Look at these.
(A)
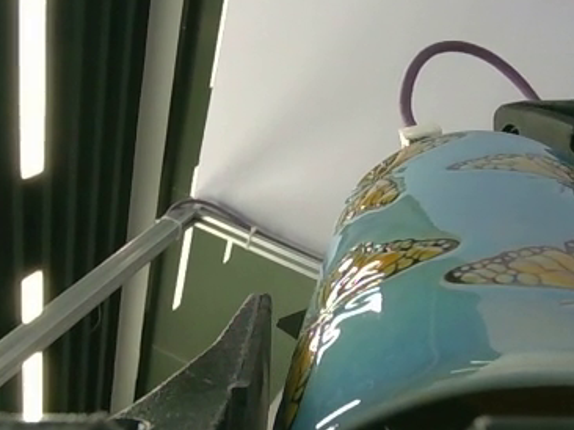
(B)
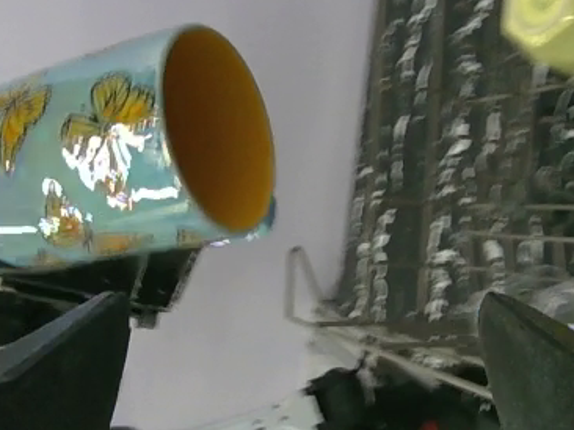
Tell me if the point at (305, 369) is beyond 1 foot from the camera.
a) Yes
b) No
a)

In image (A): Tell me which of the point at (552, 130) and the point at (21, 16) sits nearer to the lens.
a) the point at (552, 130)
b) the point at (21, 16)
a)

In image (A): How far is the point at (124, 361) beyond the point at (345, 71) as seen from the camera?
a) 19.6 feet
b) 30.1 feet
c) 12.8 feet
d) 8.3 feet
d)

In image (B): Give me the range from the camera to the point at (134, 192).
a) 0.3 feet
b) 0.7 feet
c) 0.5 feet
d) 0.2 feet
b)

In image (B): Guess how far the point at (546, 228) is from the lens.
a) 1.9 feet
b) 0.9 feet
a)

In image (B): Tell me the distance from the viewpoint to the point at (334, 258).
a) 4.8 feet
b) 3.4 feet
b)

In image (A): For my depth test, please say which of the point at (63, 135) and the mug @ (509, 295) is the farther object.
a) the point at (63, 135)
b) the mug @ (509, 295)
a)

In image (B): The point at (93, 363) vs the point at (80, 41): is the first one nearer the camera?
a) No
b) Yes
b)

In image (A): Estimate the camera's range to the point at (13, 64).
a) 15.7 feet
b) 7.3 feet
b)

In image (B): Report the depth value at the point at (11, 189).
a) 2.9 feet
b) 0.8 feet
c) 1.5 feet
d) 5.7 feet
b)

